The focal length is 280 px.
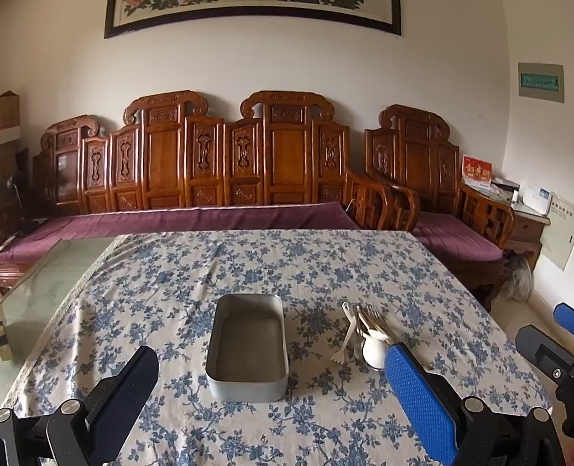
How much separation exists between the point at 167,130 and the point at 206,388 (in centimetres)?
144.3

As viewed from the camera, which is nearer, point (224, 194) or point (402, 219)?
point (402, 219)

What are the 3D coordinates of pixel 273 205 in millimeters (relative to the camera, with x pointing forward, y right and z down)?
(1501, -71, -146)

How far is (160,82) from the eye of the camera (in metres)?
1.36

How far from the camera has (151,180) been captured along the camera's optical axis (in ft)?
4.79

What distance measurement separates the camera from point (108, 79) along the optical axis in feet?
4.22

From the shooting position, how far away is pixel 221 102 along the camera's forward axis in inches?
57.11

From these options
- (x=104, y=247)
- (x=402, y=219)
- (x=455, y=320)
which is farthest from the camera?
(x=402, y=219)

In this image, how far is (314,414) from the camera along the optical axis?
344 mm

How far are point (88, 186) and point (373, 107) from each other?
70.79 inches

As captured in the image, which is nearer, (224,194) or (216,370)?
(216,370)

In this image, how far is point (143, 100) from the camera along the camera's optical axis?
4.429 feet

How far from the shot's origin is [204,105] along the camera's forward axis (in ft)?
4.62

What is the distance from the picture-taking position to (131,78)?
51.79 inches

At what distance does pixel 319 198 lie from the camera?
1578 millimetres

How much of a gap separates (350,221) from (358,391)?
40.36 inches

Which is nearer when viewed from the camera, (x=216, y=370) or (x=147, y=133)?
(x=216, y=370)

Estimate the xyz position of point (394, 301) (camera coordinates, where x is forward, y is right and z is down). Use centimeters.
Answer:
(60.6, 25.2, 15.4)

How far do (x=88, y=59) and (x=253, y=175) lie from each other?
1382 mm

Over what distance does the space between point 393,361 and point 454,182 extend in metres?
1.90

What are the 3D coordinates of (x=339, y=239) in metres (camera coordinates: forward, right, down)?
(0.902, 0.171, 0.020)

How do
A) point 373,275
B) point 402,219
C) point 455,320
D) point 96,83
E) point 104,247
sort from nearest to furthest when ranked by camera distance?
point 455,320 < point 373,275 < point 104,247 < point 402,219 < point 96,83

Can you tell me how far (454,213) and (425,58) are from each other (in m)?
1.05
